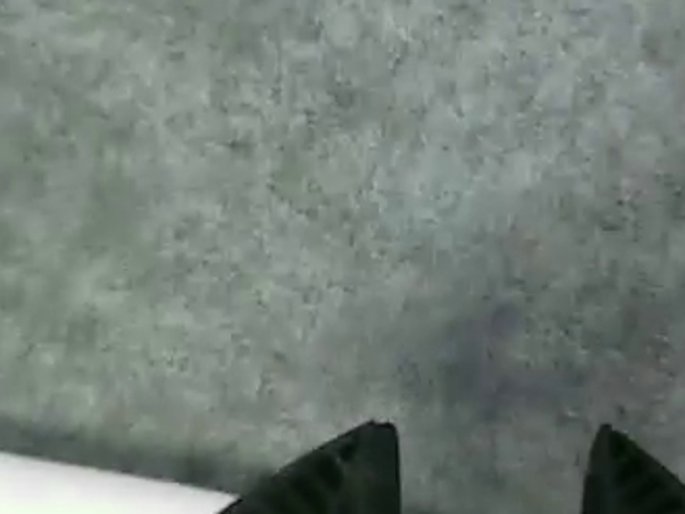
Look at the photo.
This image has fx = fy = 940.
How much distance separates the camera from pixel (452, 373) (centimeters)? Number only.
14.9

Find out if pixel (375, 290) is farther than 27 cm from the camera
No

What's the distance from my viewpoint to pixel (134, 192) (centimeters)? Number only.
14.6

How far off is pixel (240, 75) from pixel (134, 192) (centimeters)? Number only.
2.4

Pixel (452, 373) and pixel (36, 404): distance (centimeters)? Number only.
6.3

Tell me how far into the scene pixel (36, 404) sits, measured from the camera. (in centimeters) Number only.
14.6

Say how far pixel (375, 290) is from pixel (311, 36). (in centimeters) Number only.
4.0

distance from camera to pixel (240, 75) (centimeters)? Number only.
14.6

